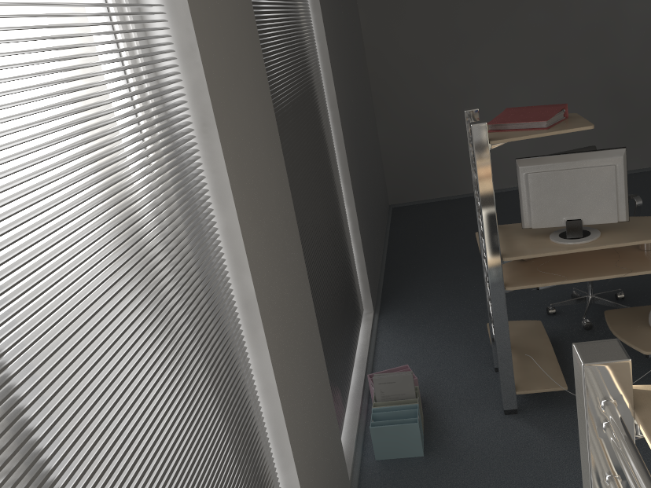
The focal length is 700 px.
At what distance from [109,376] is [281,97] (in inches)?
85.9

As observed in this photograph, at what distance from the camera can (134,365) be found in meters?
1.45

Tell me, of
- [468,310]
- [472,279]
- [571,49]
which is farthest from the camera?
[571,49]

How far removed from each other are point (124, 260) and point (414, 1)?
6.60 m

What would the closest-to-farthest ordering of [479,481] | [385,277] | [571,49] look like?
[479,481], [385,277], [571,49]

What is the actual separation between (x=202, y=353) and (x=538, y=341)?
9.17 ft

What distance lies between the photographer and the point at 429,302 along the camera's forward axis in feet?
17.4

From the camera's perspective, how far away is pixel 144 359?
59.6 inches

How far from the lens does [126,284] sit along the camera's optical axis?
1.46 meters

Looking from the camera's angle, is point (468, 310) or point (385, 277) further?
point (385, 277)

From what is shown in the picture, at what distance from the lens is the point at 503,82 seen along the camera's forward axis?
7.54 meters

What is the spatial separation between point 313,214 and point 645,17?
5.28 metres

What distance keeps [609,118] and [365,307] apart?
4.05 metres

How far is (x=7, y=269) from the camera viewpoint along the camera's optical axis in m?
1.09

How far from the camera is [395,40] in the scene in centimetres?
754

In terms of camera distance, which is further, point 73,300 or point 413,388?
point 413,388

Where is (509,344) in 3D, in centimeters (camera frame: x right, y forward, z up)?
(94, 357, -52)

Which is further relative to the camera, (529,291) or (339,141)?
(529,291)

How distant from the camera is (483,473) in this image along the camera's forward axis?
327 centimetres

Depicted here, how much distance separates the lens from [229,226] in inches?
83.6

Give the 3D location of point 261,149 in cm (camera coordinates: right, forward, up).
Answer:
(-23, 251, 34)

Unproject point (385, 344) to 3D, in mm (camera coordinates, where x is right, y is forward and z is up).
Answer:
(412, 4761, -690)

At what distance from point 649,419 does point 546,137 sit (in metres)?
7.05
